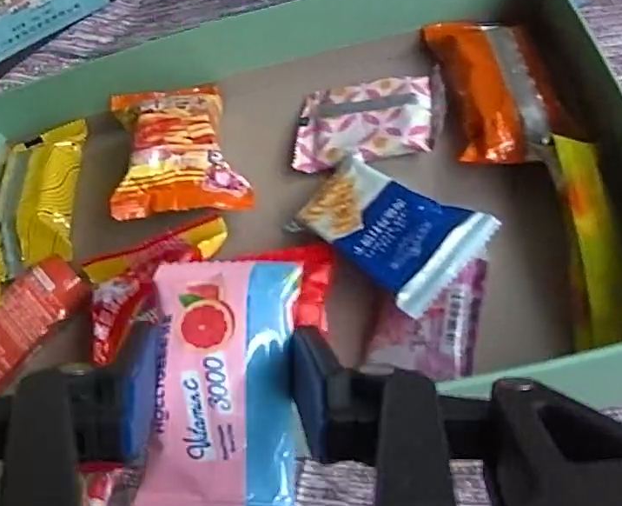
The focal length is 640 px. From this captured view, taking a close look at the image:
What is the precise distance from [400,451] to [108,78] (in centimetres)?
36.3

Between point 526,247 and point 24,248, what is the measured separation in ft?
0.91

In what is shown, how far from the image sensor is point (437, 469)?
7.1 centimetres

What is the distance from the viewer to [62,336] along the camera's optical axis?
1.068 feet

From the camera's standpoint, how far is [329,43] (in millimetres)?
370

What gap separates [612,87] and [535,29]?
3.85 inches

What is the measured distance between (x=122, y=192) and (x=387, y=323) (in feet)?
0.47

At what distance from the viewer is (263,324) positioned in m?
0.14

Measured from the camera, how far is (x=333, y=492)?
0.24 meters

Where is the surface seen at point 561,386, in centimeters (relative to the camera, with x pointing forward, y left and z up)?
(20.6, -8.6, -4.6)

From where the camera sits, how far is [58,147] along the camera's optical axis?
1.293ft

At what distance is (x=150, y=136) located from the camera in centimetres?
32.2

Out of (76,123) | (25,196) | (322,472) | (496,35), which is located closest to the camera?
(322,472)

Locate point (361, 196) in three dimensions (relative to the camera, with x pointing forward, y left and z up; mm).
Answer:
(297, -24, 26)

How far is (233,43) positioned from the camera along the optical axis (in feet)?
1.21

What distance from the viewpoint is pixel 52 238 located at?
356 mm

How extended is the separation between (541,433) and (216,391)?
0.235ft

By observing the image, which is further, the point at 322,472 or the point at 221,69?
the point at 221,69

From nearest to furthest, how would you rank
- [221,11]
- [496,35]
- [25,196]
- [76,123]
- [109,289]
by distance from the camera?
[109,289] < [496,35] < [25,196] < [76,123] < [221,11]

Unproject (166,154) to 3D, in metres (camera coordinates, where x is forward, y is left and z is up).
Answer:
(0.315, 0.072, 0.049)

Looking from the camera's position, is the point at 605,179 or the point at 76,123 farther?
the point at 76,123

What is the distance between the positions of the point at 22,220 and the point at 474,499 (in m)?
0.29

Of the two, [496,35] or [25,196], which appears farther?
[25,196]
